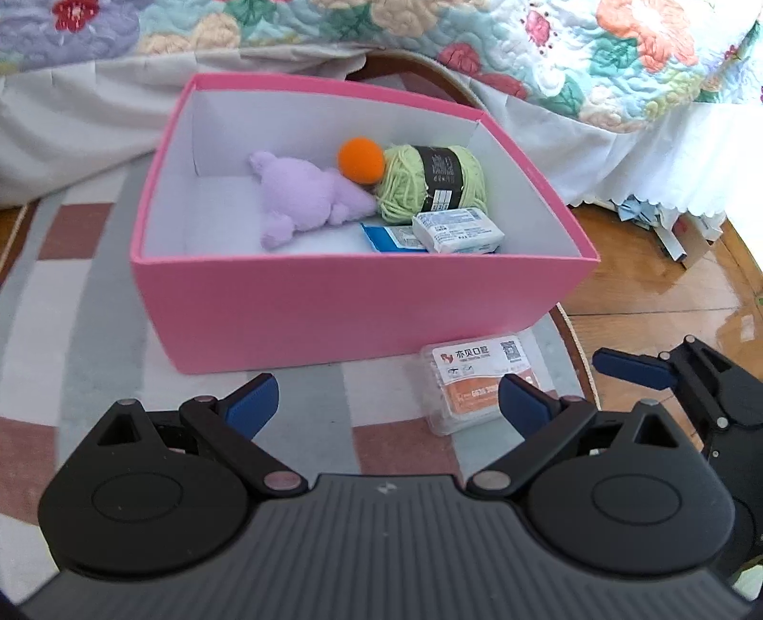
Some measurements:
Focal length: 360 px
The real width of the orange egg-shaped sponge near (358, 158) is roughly 4.0 cm.
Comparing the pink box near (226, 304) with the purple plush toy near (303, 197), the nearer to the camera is the pink box.
